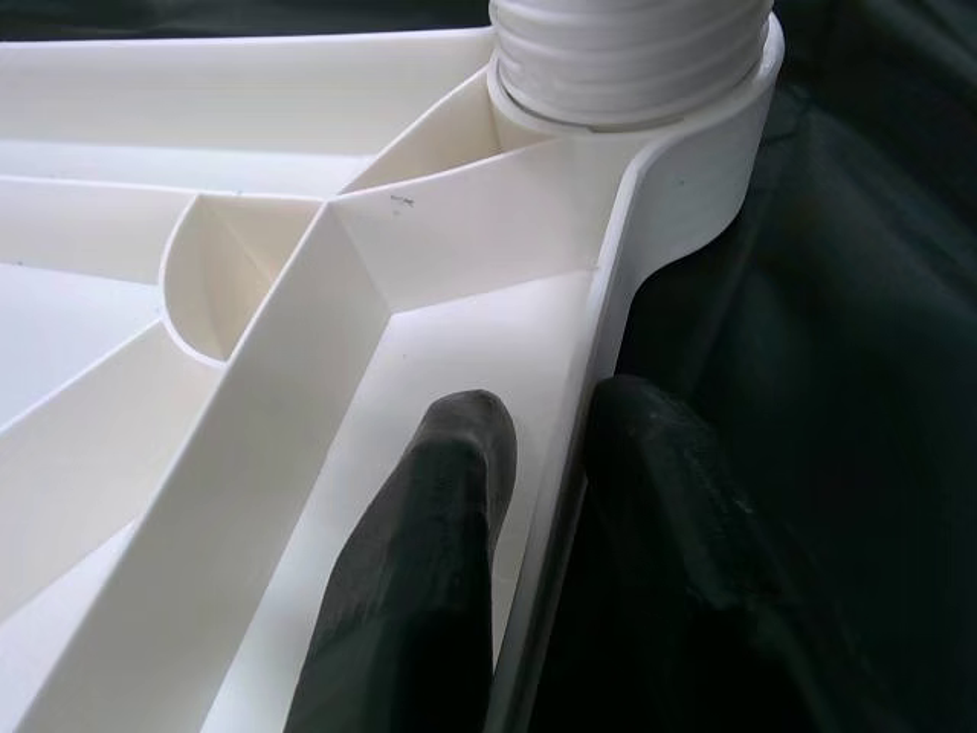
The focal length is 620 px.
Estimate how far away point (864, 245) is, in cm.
13.0
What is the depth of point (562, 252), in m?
0.14
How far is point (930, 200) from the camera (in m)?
0.13
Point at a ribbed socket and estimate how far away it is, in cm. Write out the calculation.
Pixel: (635, 54)
Edge pixels: (498, 64), (753, 64)
Apparent span = 753 − 498 = 255 px
Real span ≈ 4.5 cm
Distance from the camera = focal length × real span ÷ apparent span = 620 × 4.5 ÷ 255 = 10.9 cm
